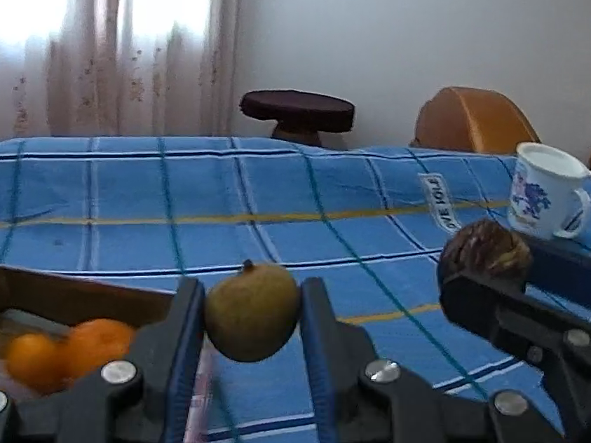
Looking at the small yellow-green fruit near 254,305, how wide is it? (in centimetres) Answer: 2.8 cm
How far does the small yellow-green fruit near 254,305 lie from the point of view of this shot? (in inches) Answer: 4.2 in
